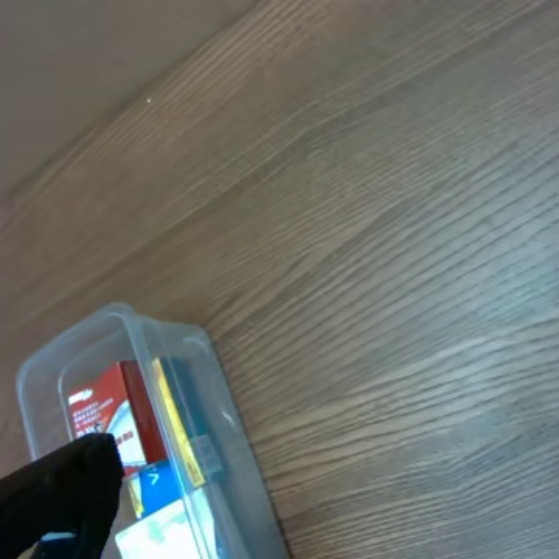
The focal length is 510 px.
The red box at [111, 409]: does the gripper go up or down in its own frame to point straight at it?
down
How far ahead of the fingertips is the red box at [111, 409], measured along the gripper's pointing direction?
approximately 25.4 cm
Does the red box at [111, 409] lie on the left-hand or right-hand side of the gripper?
left
